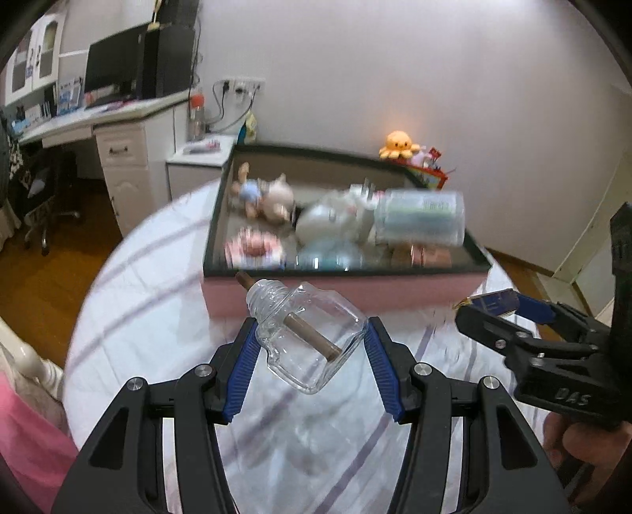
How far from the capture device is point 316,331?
11.3 centimetres

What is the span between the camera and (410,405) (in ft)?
0.201

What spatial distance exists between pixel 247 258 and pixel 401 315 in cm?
15.0

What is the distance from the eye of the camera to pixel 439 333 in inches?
8.24

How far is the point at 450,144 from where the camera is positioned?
117.0cm

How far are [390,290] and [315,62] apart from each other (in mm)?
1256

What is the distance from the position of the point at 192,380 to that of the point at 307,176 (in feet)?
1.075

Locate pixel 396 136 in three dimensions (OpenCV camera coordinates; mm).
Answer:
(439, -627, 1068)

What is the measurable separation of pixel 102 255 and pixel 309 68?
147.6 cm

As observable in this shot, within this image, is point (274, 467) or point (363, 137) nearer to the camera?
point (274, 467)

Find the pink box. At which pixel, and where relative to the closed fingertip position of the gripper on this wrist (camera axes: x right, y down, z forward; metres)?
(356, 291), offset (0.035, -0.011, 0.052)

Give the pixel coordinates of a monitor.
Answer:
(115, 63)

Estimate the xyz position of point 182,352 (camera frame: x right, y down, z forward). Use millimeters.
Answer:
(-92, 67, 149)

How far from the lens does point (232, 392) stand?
0.070 metres

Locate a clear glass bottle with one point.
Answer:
[312,340]

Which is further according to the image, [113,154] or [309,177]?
[113,154]

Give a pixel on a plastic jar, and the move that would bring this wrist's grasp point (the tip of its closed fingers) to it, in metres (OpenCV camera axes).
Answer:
[419,218], offset (0.103, -0.074, 0.081)

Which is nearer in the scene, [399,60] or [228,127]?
[399,60]

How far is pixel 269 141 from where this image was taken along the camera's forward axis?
4.083ft

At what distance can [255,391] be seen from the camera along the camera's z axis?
144mm

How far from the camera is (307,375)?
4.11 inches
